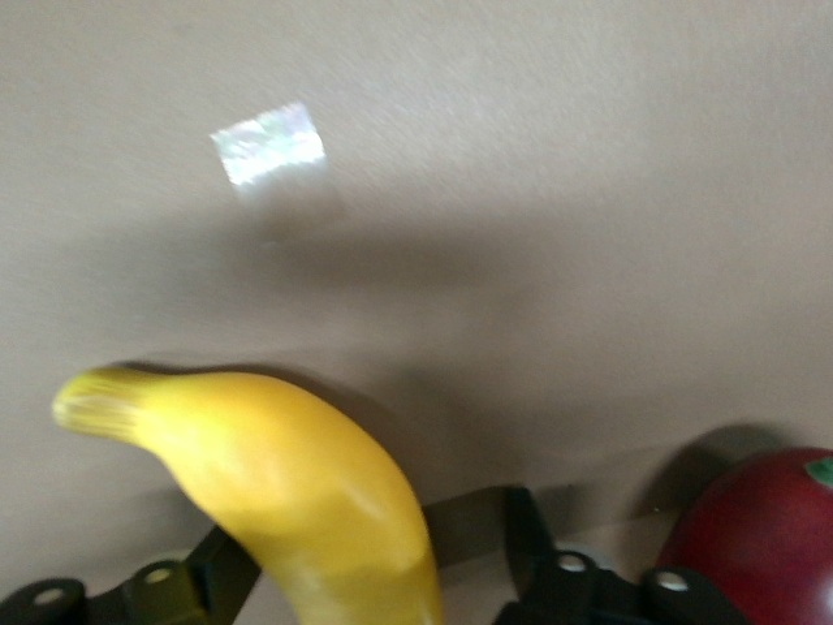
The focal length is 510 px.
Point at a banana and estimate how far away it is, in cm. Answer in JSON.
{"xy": [273, 462], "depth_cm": 11.4}
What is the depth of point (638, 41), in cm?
11.8
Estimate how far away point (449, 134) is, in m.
0.12
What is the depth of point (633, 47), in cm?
11.8
